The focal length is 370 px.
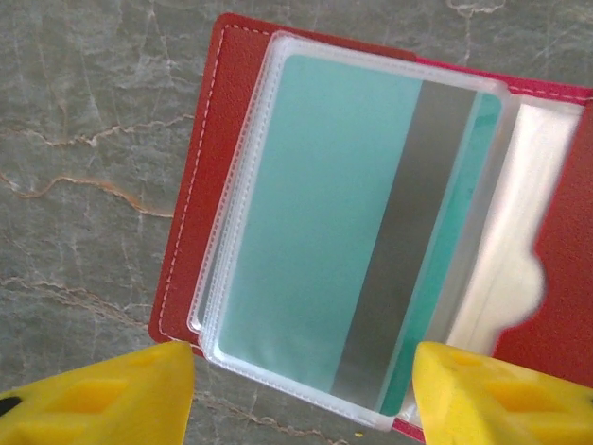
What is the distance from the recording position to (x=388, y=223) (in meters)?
0.09

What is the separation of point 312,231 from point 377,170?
0.02 m

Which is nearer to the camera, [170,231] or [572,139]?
[572,139]

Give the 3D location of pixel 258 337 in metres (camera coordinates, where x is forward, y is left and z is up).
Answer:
(0.106, 0.011, -0.033)

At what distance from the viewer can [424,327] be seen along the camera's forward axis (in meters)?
0.10

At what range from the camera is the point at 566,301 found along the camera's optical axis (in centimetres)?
9.2

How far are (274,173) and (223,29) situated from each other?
0.164 ft

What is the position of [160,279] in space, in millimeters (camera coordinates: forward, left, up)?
(125, 46, -19)

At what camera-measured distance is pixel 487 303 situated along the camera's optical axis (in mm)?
94

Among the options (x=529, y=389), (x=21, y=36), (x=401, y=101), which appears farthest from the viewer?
(x=21, y=36)

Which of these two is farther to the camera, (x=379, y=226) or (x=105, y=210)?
(x=105, y=210)

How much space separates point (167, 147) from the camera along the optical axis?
0.12m

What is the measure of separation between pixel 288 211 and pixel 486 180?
50 millimetres

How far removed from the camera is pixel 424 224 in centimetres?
9.2

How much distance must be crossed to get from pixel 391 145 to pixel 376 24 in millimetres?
39

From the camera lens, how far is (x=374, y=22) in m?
0.10

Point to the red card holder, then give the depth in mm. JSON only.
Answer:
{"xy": [197, 186], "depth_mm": 116}

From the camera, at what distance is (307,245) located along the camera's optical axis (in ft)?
0.33
